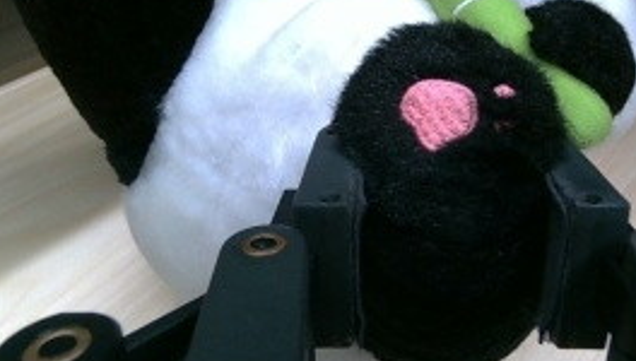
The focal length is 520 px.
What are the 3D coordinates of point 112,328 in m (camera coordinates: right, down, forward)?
(-0.022, 0.016, 0.062)

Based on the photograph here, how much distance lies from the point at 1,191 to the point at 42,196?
15mm

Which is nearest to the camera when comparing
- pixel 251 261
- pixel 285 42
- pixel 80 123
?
pixel 251 261

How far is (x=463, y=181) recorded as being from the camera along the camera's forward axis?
0.319 feet

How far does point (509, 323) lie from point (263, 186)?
0.058 meters

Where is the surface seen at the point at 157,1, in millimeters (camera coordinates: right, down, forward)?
(-41, -47, 140)

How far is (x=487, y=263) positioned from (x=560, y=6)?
0.082 meters

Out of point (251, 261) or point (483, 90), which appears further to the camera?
point (483, 90)

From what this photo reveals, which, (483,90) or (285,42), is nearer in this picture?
(483,90)

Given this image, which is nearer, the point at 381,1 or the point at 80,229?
the point at 381,1

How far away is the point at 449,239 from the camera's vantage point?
0.259ft

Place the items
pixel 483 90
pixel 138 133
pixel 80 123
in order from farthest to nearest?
pixel 80 123 > pixel 138 133 > pixel 483 90

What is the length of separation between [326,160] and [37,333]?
4.5 cm

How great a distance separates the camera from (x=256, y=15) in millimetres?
143

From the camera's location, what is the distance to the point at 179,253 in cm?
14.3

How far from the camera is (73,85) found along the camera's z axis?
154mm

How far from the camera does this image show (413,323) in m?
0.085

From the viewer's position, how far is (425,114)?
4.06 inches

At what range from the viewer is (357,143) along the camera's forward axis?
0.291ft

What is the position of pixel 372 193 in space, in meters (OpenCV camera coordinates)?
(0.009, 0.002, 0.084)

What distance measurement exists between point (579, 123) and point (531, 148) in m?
0.038

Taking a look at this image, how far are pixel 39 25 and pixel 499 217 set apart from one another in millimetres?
125

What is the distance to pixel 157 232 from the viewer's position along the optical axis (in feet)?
0.483
